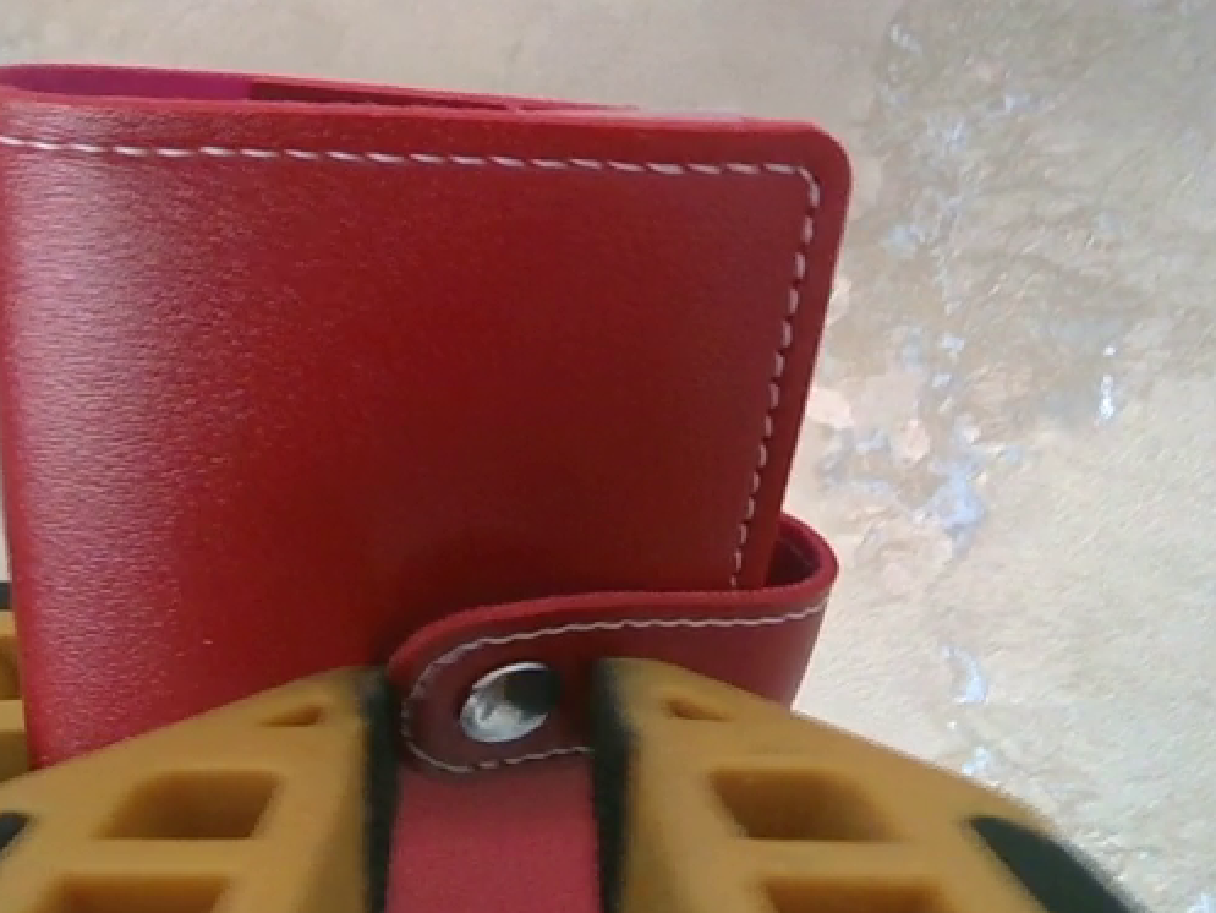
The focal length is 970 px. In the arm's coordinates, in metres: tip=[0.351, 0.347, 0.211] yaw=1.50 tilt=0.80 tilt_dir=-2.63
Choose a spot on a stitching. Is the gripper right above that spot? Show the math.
Stitching: at (456, 654)
Spot straight below the gripper: (497, 708)
Offset right in the image ≈ 0.002 m
Offset up in the image ≈ 0.006 m
Image right, in the arm's axes = (cos(yaw), sin(yaw)) = (cos(1.50), sin(1.50)) = (0.071, 0.997)
Image up, in the arm's axes = (-sin(yaw), cos(yaw)) = (-0.997, 0.071)
Move = offset right · image right + offset up · image up = 0.002 · (0.071, 0.997) + 0.006 · (-0.997, 0.071) = (-0.006, 0.002) m
Target = tip + move = (0.351, 0.347) + (-0.006, 0.002) = (0.345, 0.349) m
Distance to move = √((-0.006)² + 0.002²) = 0.006 m
Lined up (within 0.02 m)? 0.006 < 0.02, so yes
